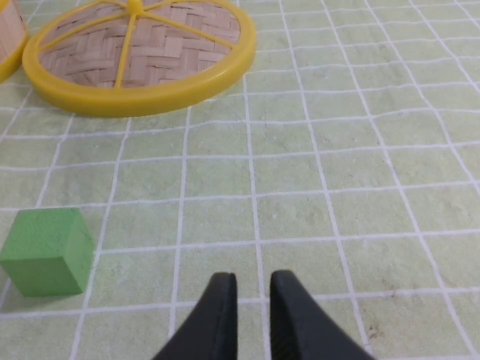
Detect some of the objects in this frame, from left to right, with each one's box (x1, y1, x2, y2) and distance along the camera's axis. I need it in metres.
1. yellow woven basket lid: [23, 0, 255, 117]; 0.406 m
2. woven basket: [40, 1, 240, 88]; 0.408 m

